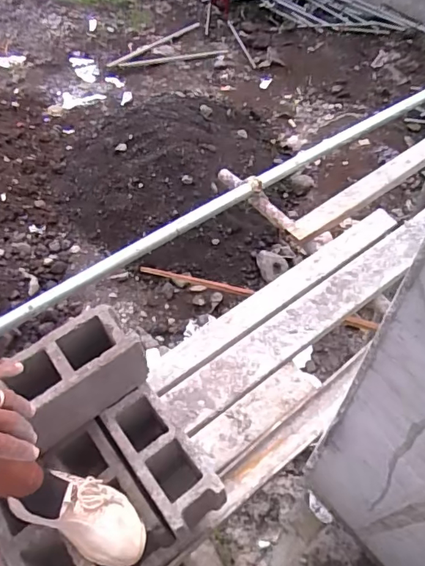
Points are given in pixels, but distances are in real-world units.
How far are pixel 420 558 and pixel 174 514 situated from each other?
1.429 ft

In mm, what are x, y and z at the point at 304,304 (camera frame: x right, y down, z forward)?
(274, 64, 1460)

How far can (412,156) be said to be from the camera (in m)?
1.848

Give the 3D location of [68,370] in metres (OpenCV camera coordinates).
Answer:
(-0.279, 0.169, 0.934)

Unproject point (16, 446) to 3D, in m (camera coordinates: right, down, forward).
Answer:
(-0.216, 0.179, 0.536)

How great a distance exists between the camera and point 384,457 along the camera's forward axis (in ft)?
2.441

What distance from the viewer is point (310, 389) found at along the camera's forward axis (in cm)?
133.4

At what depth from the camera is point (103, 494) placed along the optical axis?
0.948 m

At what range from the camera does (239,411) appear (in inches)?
50.93

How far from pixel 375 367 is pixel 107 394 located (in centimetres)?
61.6

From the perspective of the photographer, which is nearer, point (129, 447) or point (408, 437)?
point (408, 437)

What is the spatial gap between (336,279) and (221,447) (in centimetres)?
61.7

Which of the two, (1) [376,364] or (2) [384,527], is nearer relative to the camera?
(1) [376,364]

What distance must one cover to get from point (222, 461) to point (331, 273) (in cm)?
65.6

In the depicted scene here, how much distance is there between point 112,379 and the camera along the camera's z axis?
39.58 inches

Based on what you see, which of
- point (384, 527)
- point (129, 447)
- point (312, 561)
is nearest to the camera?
point (384, 527)

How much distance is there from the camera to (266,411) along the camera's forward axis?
4.251 feet

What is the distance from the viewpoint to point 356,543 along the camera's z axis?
1164 millimetres

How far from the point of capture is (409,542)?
857mm

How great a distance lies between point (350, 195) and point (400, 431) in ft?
4.033

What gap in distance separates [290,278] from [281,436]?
0.491 metres

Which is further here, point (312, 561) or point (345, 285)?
point (345, 285)

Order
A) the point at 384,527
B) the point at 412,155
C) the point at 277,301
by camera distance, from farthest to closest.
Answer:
the point at 412,155
the point at 277,301
the point at 384,527
